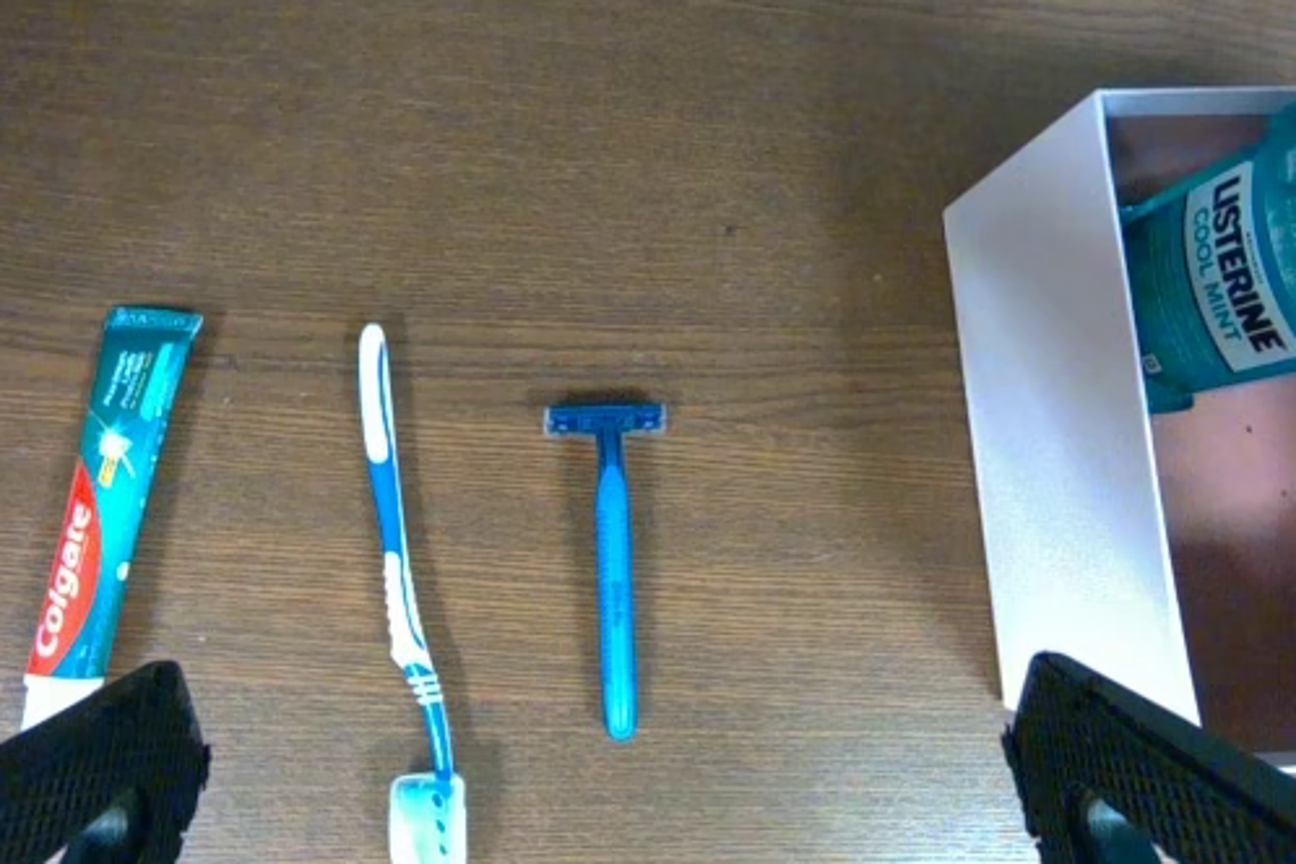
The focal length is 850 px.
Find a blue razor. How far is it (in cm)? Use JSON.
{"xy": [602, 420], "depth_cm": 29.7}
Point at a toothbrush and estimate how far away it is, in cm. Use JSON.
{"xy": [430, 795], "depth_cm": 27.2}
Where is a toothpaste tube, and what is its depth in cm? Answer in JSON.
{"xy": [147, 334], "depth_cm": 28.8}
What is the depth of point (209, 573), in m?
0.286
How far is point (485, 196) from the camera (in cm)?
31.7
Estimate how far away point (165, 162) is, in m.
0.308
